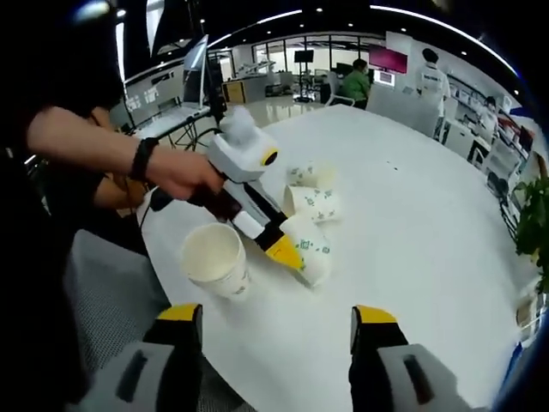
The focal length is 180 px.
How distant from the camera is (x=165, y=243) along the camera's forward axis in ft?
1.05

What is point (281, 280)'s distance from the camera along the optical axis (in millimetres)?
256

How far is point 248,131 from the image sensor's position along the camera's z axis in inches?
6.77

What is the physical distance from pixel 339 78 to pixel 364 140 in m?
1.99

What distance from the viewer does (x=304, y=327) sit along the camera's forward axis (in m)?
0.21

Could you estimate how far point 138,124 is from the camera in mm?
3763

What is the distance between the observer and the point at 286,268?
10.56 inches

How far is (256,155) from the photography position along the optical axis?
0.620 ft

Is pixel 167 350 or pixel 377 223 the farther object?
pixel 377 223

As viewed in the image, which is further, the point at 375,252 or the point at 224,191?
the point at 375,252

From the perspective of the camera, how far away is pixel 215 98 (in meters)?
0.53

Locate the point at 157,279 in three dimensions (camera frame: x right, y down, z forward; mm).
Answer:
(-235, 118, 290)

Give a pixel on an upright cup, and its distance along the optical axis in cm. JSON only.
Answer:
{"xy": [214, 262], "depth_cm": 21.2}

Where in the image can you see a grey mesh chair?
[103,318]

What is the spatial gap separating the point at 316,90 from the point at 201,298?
5.09m

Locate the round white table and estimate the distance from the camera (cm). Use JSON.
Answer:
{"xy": [413, 223], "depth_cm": 29.5}

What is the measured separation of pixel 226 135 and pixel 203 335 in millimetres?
260

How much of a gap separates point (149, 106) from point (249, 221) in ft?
20.40

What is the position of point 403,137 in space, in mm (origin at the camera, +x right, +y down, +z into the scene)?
(563, -364, 585)

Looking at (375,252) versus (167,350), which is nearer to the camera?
(167,350)
